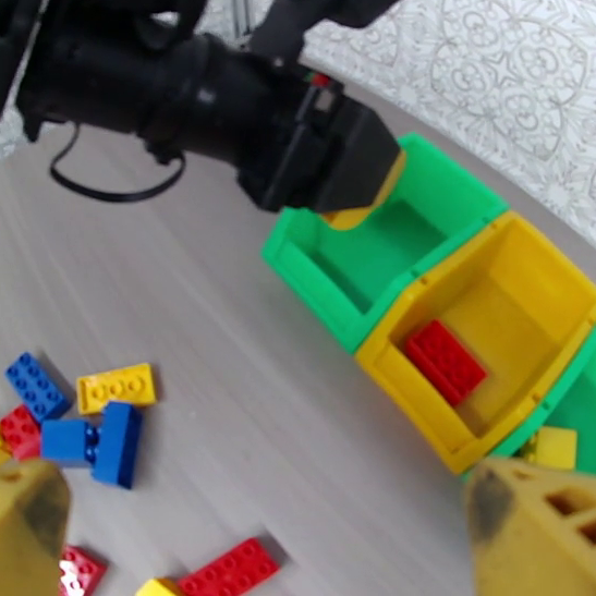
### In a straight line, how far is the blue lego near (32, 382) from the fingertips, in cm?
32.0 centimeters

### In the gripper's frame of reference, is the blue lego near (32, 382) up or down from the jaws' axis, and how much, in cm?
15.3 centimeters down

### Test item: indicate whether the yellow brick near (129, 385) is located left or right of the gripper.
left

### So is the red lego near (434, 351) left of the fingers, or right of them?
right

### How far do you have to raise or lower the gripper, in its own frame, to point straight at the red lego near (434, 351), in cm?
12.3 centimeters down

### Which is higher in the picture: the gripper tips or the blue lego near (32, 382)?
the blue lego near (32, 382)

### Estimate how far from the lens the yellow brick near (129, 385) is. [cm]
34.2 centimeters

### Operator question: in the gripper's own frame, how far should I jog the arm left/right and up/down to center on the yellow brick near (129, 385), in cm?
11.5 centimeters to the left / 15.3 centimeters down

